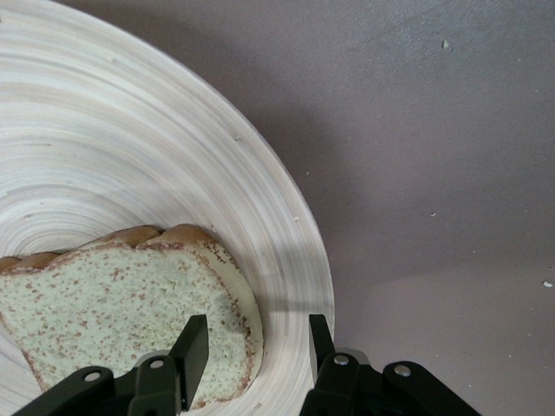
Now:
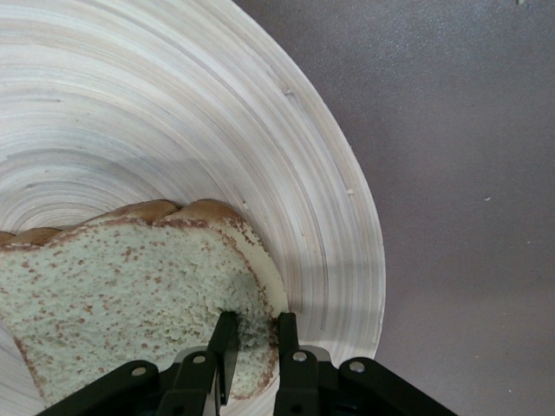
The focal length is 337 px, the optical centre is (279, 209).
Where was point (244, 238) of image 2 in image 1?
[216, 258]
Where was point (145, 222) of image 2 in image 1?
[129, 246]
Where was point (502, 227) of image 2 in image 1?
[449, 239]
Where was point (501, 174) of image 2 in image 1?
[444, 192]
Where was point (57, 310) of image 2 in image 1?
[57, 325]
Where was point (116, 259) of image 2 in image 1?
[106, 279]
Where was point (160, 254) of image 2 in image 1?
[143, 274]
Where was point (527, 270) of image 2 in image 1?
[475, 277]
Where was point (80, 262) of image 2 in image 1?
[75, 282]
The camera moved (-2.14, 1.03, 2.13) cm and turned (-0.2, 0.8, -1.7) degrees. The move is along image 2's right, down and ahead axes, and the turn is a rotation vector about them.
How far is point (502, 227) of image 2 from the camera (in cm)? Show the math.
In image 1: (449, 239)
Lens distortion: small
Corrected for the turn = (449, 239) rotated by (0.2, -0.8, 1.7) degrees = (442, 243)
Disparity in x = 442 − 502 = -60 px
Pixels from centre = 442 − 279 = 163 px
Depth = (focal length × move right − pixels from centre × move ahead) ÷ disparity = (337 × (-2.14) − 163 × 2.13) ÷ (-60) = (-721.18 − 347.19) ÷ (-60) = -1068.37 ÷ (-60) = 17.8 cm
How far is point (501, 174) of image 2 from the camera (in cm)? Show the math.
In image 1: (444, 192)
Lens distortion: small
Corrected for the turn = (444, 192) rotated by (0.2, -0.8, 1.7) degrees = (439, 196)
Disparity in x = 439 − 501 = -62 px
Pixels from centre = 439 − 279 = 160 px
Depth = (focal length × move right − pixels from centre × move ahead) ÷ disparity = (337 × (-2.14) − 160 × 2.13) ÷ (-62) = (-721.18 − 340.8) ÷ (-62) = -1061.98 ÷ (-62) = 17.1 cm
